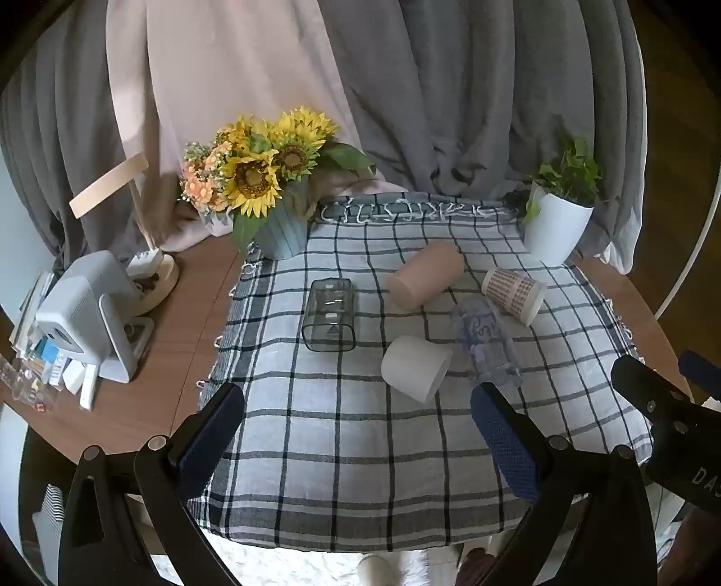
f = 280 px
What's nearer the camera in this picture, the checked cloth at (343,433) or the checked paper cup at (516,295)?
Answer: The checked cloth sits closer.
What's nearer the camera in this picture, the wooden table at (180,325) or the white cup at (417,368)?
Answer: The white cup sits closer.
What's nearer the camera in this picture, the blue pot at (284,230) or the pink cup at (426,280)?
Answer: The pink cup sits closer.
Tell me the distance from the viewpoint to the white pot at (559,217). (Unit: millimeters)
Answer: Close to 395 mm.
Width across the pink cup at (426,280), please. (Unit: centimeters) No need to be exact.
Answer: I'd estimate 7 cm.
